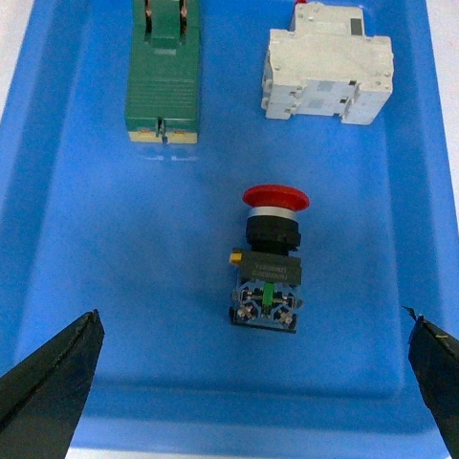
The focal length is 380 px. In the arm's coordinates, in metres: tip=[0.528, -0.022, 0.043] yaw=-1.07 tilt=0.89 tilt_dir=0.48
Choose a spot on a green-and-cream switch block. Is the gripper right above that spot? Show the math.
Green-and-cream switch block: pixel (163, 81)
Going straight down, the gripper lands at: (222, 350)
Error right in the image ≈ -0.040 m
Error up in the image ≈ 0.153 m
Image right, in the arm's axes = (cos(yaw), sin(yaw)) = (cos(-1.07), sin(-1.07)) = (0.480, -0.877)
Image up, in the arm's axes = (-sin(yaw), cos(yaw)) = (0.877, 0.480)
Move = error right × image right + error up × image up = -0.040 × (0.480, -0.877) + 0.153 × (0.877, 0.480) = (0.115, 0.109) m
New position = tip + move = (0.528, -0.022) + (0.115, 0.109) = (0.643, 0.087) m
Length of the move = √(0.115² + 0.109²) = 0.158 m
Lined up (within 0.02 m)? 0.158 ≥ 0.02, so no
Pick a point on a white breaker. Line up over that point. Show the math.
White breaker: pixel (327, 76)
Going straight down, the gripper lands at: (222, 350)
Error right in the image ≈ 0.059 m
Error up in the image ≈ 0.155 m
Image right, in the arm's axes = (cos(yaw), sin(yaw)) = (cos(-1.07), sin(-1.07)) = (0.480, -0.877)
Image up, in the arm's axes = (-sin(yaw), cos(yaw)) = (0.877, 0.480)
Move = error right × image right + error up × image up = 0.059 × (0.480, -0.877) + 0.155 × (0.877, 0.480) = (0.164, 0.023) m
New position = tip + move = (0.528, -0.022) + (0.164, 0.023) = (0.692, 0.001) m
Length of the move = √(0.164² + 0.023²) = 0.166 m
Lined up already (within 0.02 m)? 0.166 ≥ 0.02, so no
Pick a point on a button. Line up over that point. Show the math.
Button: pixel (270, 267)
Going straight down, the gripper lands at: (222, 350)
Error right in the image ≈ 0.022 m
Error up in the image ≈ 0.038 m
Image right, in the arm's axes = (cos(yaw), sin(yaw)) = (cos(-1.07), sin(-1.07)) = (0.480, -0.877)
Image up, in the arm's axes = (-sin(yaw), cos(yaw)) = (0.877, 0.480)
Move = error right × image right + error up × image up = 0.022 × (0.480, -0.877) + 0.038 × (0.877, 0.480) = (0.044, -0.001) m
New position = tip + move = (0.528, -0.022) + (0.044, -0.001) = (0.572, -0.023) m
Length of the move = √(0.044² + (-0.001)²) = 0.044 m
Lined up already (within 0.02 m)? 0.044 ≥ 0.02, so no
